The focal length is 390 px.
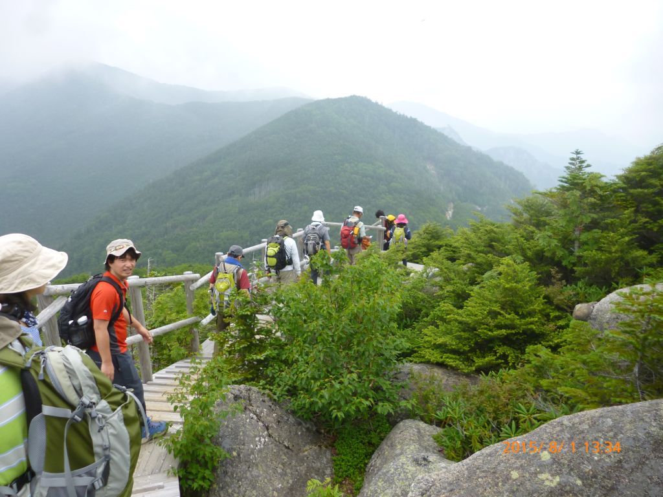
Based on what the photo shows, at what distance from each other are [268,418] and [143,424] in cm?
199

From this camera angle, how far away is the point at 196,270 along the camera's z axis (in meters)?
22.0

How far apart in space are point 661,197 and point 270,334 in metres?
5.48

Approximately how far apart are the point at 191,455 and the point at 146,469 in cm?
34

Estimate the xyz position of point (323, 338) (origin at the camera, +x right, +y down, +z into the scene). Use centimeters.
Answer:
(-8, 86, 372)

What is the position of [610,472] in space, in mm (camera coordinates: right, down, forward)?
(1397, 1122, 1929)

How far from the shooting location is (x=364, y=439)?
4.17 meters

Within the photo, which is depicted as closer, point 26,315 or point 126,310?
point 26,315

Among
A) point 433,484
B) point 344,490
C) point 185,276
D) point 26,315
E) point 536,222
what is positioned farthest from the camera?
point 536,222

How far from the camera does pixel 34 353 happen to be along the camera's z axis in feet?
4.78

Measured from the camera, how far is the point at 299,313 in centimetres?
402

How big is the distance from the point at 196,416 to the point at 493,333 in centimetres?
340

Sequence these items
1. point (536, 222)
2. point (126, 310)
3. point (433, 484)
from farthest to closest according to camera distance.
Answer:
point (536, 222), point (126, 310), point (433, 484)

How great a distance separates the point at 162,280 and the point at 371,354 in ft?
9.02

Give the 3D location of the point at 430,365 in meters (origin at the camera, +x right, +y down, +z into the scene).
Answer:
(1.27, 1.51, 4.95)

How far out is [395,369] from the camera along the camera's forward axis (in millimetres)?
4324

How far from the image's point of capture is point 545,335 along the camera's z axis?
15.3 feet

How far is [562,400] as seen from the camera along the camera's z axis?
11.0ft

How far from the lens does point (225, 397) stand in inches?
122

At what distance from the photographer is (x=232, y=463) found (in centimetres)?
327

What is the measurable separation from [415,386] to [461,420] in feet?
2.72

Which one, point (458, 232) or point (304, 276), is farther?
point (458, 232)

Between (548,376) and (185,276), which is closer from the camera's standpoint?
(548,376)
